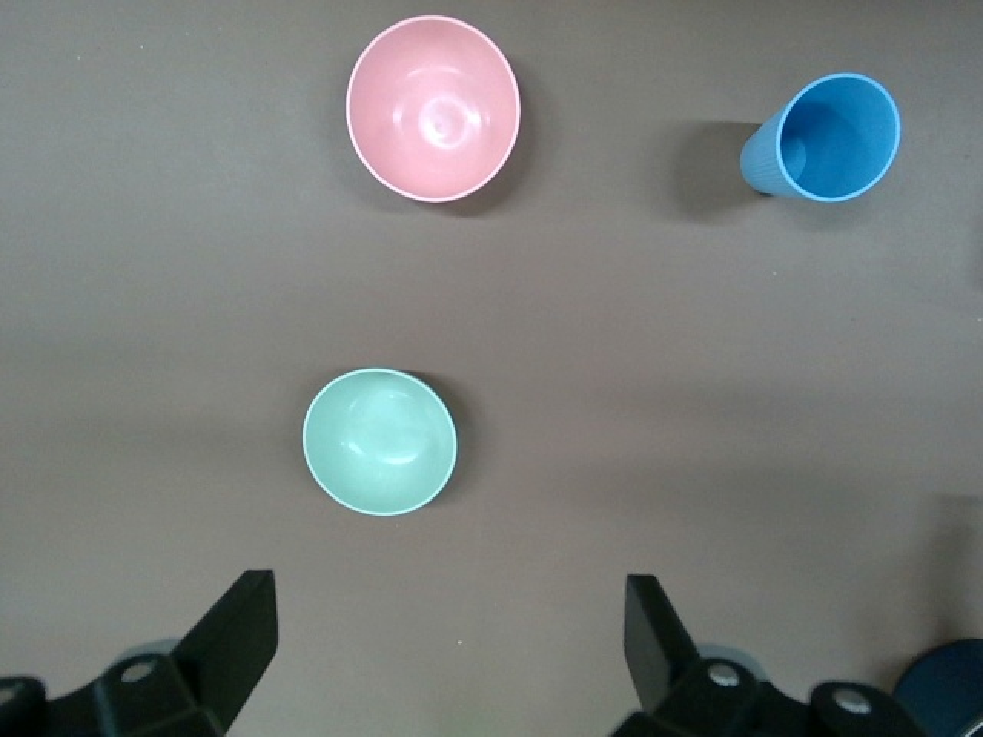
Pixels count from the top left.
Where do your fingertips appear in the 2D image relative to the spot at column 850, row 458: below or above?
below
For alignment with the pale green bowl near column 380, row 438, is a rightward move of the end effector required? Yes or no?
no
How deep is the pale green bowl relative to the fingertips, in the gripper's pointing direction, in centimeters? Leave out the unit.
39.6
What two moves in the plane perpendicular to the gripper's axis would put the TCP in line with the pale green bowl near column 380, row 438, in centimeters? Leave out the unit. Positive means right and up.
[-9.4, -5.0]
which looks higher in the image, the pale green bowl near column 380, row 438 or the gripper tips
the pale green bowl near column 380, row 438
